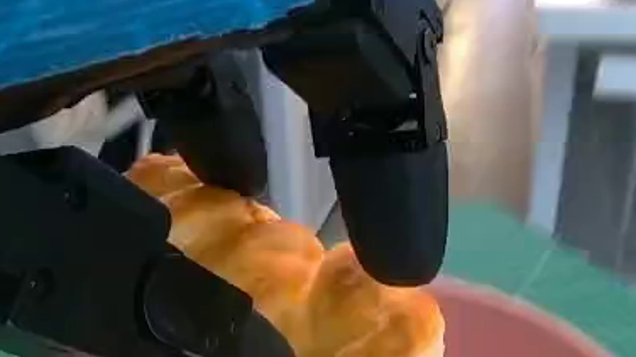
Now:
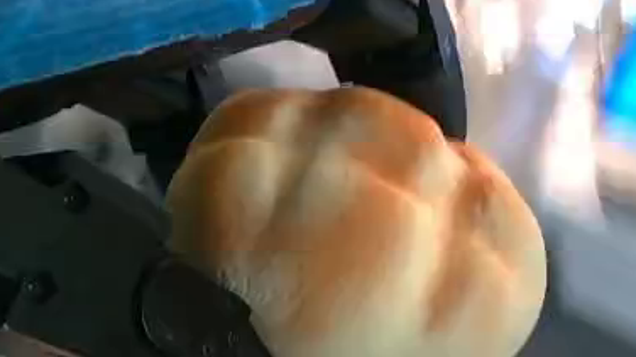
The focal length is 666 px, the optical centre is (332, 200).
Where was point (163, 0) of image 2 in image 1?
on the gripper
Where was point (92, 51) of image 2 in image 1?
on the gripper
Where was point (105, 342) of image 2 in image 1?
on the gripper
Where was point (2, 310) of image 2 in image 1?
on the gripper
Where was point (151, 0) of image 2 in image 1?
on the gripper
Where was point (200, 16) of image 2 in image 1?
on the gripper
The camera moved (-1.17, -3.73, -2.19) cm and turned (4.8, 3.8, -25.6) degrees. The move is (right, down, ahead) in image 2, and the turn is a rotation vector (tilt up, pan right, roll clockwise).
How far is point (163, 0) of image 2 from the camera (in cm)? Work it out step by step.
Match in image 1: it moves with the camera, so can't triangulate
Estimated depth ≈ 6.3 cm
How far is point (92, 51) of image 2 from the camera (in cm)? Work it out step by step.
Match in image 1: it moves with the camera, so can't triangulate
Estimated depth ≈ 5.9 cm
